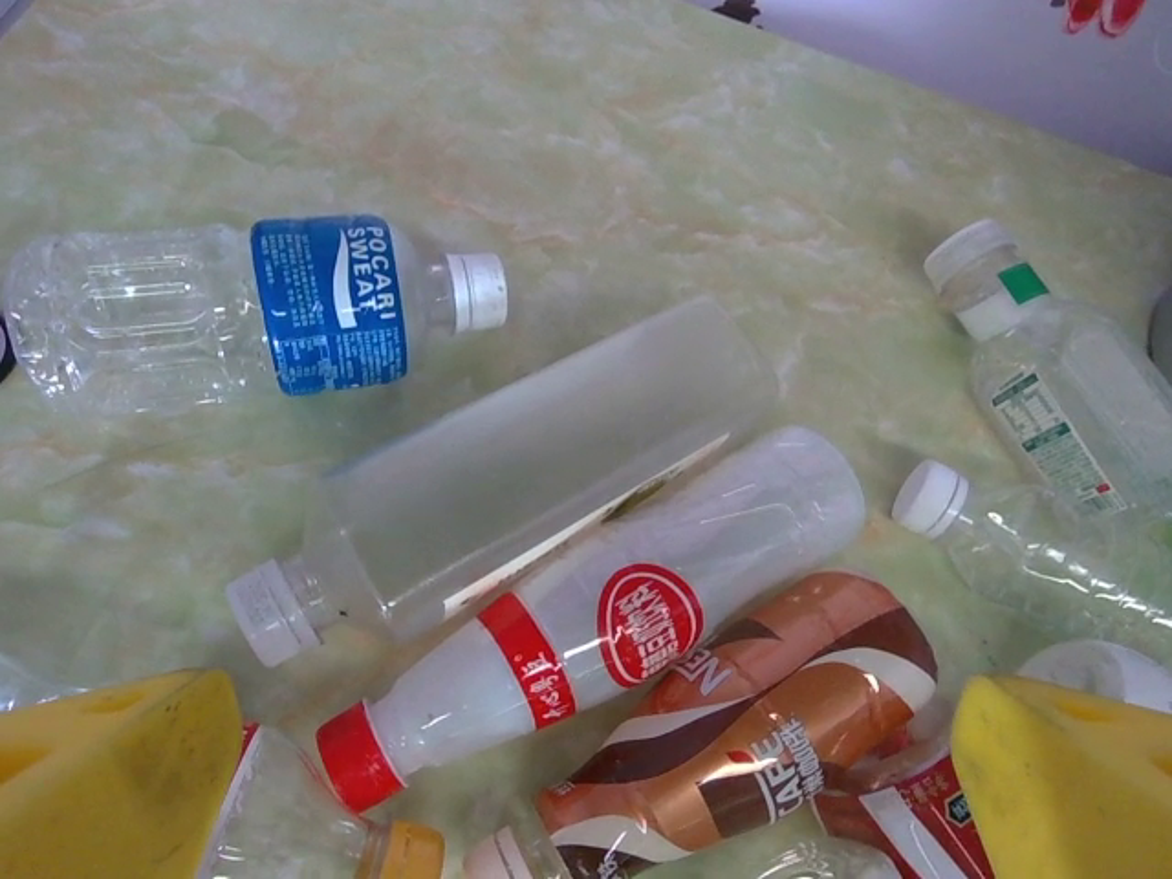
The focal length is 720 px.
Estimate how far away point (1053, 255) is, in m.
0.433
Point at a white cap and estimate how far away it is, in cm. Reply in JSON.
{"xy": [270, 618], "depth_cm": 21.4}
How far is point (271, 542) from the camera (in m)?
0.263
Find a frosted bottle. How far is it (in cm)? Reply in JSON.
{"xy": [422, 526], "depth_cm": 22.5}
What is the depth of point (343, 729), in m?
0.221
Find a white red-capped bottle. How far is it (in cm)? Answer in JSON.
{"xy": [605, 618], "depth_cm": 22.9}
